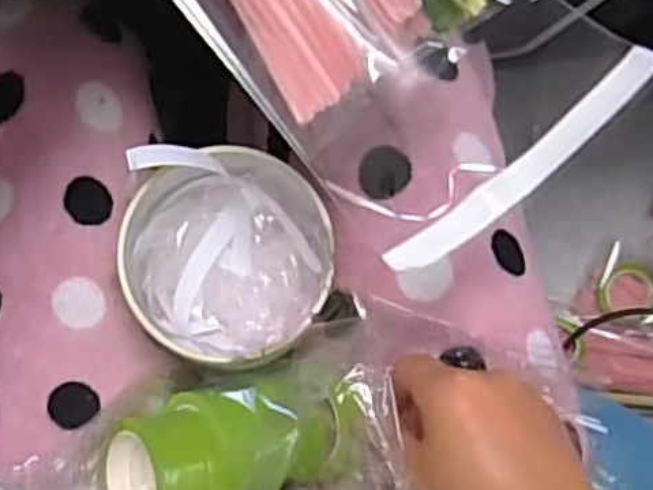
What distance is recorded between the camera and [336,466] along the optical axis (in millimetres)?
428

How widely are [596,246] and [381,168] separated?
560 millimetres

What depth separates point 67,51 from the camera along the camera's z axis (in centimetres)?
42.1

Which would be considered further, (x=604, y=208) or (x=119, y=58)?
(x=604, y=208)

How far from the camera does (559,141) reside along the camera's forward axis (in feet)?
1.009

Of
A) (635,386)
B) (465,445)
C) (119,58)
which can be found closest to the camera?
(465,445)

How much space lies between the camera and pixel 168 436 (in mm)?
380

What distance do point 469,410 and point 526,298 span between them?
0.111 meters

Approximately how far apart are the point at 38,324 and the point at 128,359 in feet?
0.160

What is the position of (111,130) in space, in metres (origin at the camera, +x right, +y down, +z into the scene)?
(-0.111, -0.059, 0.426)

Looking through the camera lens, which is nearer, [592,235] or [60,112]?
[60,112]

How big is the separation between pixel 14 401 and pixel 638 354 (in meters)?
0.653

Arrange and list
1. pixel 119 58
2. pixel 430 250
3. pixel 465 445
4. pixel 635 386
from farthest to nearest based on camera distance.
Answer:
pixel 635 386, pixel 119 58, pixel 465 445, pixel 430 250

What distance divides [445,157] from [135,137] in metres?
0.160

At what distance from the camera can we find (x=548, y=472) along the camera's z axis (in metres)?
0.344

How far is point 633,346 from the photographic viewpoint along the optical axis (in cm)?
86.8

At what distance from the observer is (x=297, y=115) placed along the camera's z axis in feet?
1.019

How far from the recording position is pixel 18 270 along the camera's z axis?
0.393 metres

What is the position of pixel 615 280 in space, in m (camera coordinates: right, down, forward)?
(0.291, 0.036, 0.912)

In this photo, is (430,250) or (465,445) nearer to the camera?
(430,250)

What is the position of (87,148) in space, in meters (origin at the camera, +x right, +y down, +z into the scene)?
(-0.121, -0.049, 0.418)

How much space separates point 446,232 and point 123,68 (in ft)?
0.735

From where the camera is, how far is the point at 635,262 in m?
0.914
